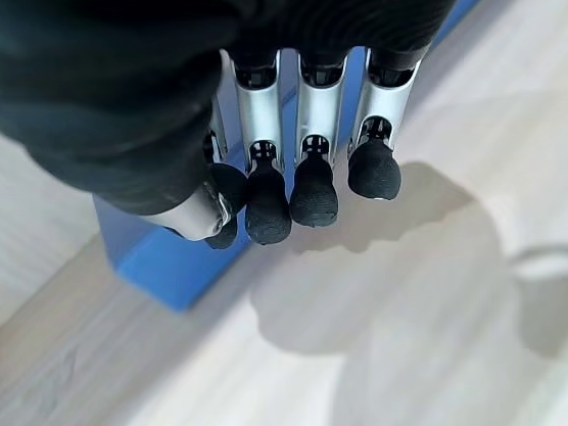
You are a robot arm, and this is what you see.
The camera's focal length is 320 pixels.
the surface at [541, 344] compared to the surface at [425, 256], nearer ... The surface at [541, 344].
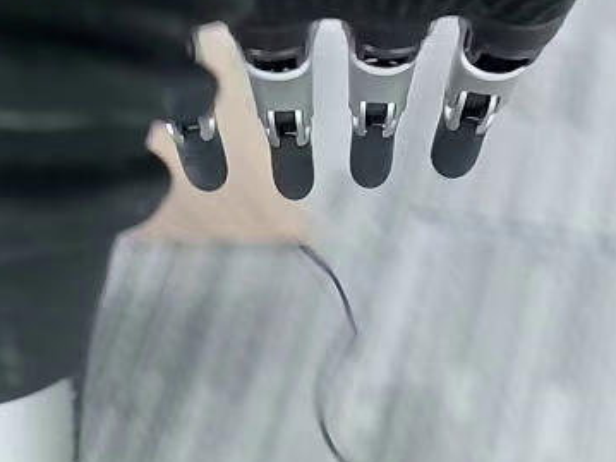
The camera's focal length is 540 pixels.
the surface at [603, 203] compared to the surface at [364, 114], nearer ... The surface at [364, 114].
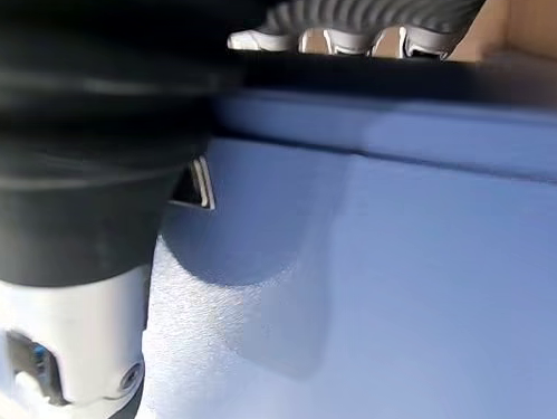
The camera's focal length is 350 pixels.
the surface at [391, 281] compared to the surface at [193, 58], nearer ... The surface at [193, 58].
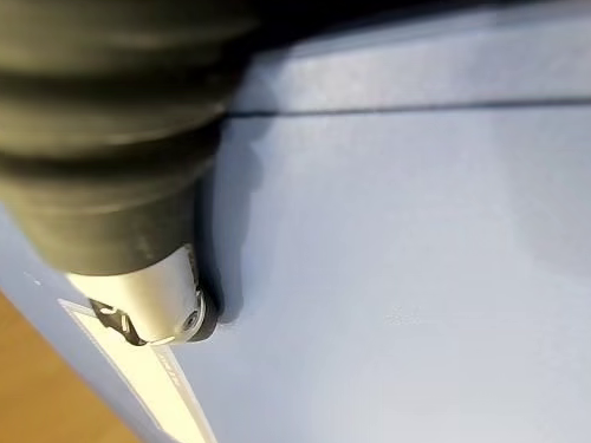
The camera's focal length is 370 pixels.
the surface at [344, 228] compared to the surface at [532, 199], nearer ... The surface at [532, 199].
